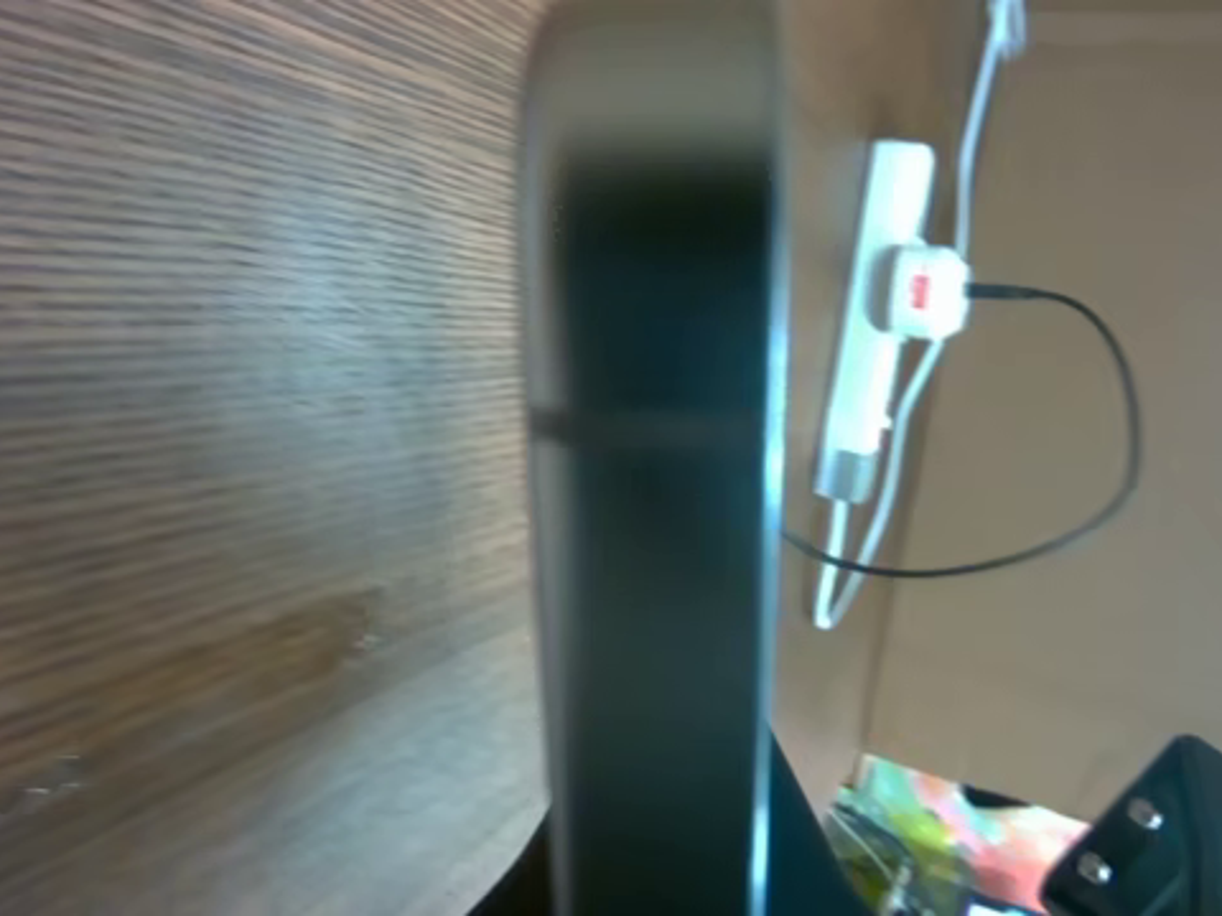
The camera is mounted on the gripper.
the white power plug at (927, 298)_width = 3.9 cm
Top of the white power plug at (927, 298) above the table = 5.7 cm
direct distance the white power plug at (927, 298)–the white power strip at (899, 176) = 7.0 cm
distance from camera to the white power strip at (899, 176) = 44.2 cm
